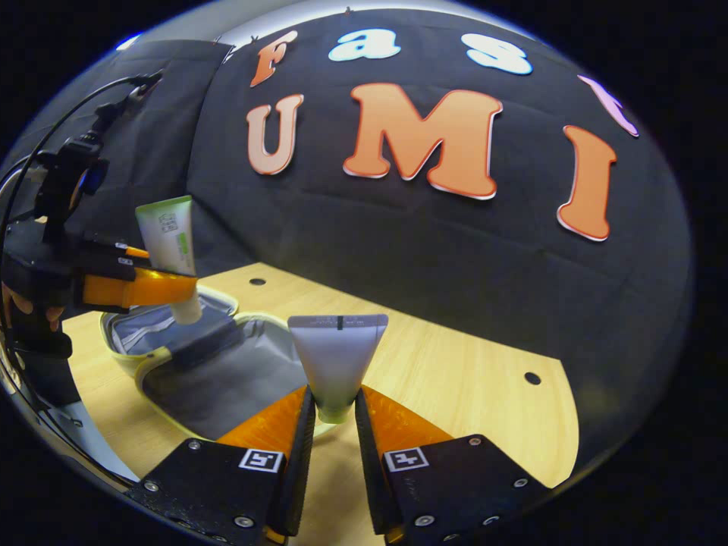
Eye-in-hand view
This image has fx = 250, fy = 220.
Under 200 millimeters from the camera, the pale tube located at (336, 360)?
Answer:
yes
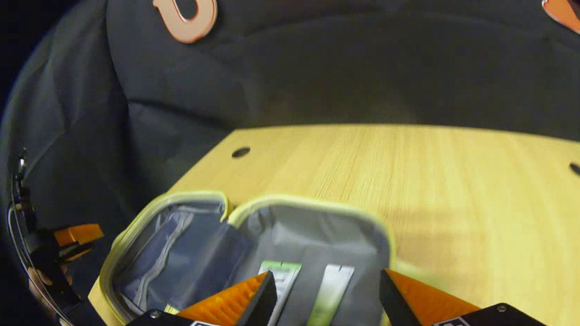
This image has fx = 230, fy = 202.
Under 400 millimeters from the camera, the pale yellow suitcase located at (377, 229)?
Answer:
yes
